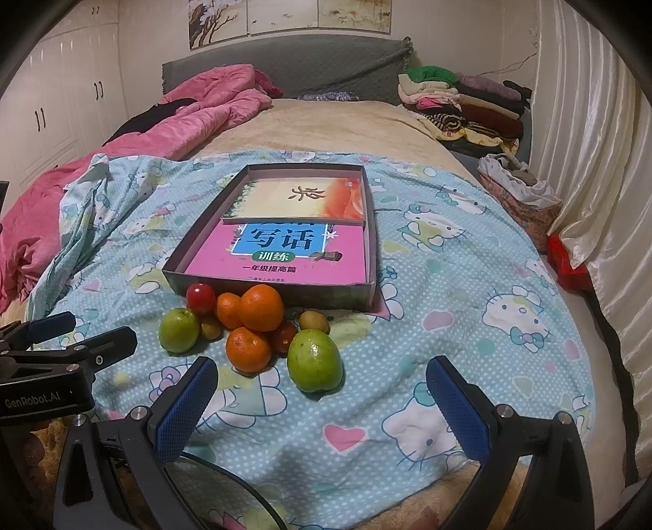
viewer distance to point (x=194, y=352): 21.1 cm
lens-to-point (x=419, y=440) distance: 15.7 cm
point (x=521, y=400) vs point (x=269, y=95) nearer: Point (x=521, y=400)
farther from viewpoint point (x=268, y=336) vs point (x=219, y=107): Point (x=219, y=107)
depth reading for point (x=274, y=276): 26.4 cm
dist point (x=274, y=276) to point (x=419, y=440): 21.1 cm
